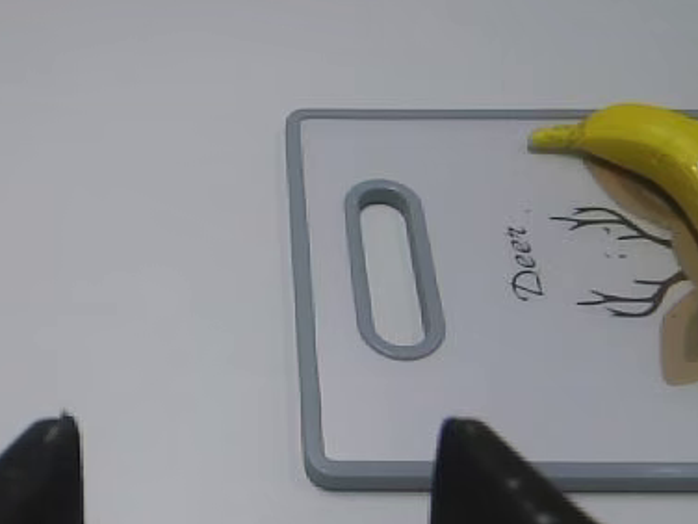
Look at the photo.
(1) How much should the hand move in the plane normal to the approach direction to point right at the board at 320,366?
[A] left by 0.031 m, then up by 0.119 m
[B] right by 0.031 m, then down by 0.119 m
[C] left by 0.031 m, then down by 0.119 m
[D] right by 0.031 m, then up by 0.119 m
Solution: [B] right by 0.031 m, then down by 0.119 m
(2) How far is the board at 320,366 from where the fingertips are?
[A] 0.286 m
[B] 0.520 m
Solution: [A] 0.286 m
